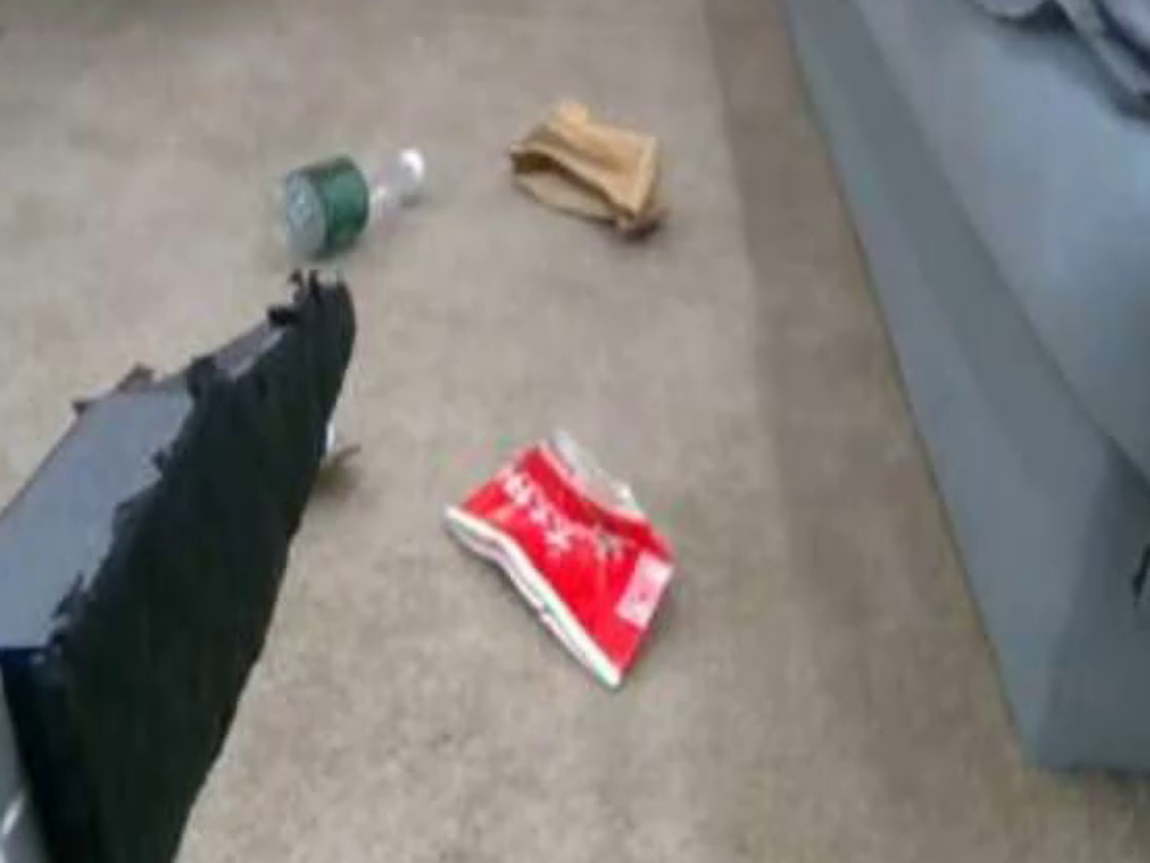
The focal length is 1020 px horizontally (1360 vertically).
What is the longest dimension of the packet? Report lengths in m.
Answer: Estimated 0.154 m.
